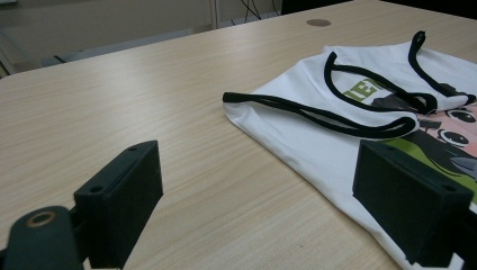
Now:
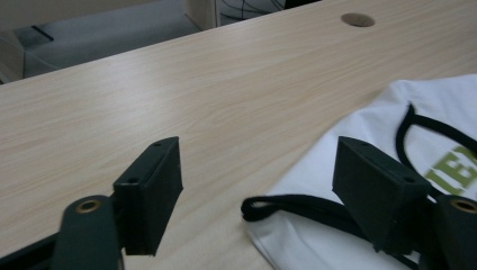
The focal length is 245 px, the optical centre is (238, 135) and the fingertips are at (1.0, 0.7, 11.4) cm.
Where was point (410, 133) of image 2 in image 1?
[337, 74]
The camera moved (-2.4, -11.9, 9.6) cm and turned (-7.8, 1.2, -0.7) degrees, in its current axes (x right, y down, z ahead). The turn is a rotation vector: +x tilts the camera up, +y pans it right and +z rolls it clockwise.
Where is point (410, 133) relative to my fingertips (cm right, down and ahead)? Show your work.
Match in image 1: (337, 74)
Lens distortion: small
With the camera's turn undone = (337, 74) rotated by (7.8, -1.2, 0.7) degrees = (336, 39)
Parallax in y = 39 - 133 = -94 px
Pixels from centre = 39 - 135 = -96 px
Depth = (focal length × move down - pixels from centre × move ahead) / parallax = (245 × (-11.9) - (-96) × 9.6) / (-94) = (-2915.5 - (-921.6)) / (-94) = -1993.9 / (-94) = 21.2 cm
Right of the camera = (x - centre x) × depth / focal length = (410 - 238) × 21.2 / 245 = 14.9 cm
Down from the camera = (y - centre y) × depth / focal length = (133 - 135) × 21.2 / 245 = -0.2 cm
Offset = (right, down, depth) - fingertips = (14.9, -0.2, 21.2) - (1.0, 0.7, 11.4) = (13.9, -0.9, 9.8) cm
Between the fingers? no
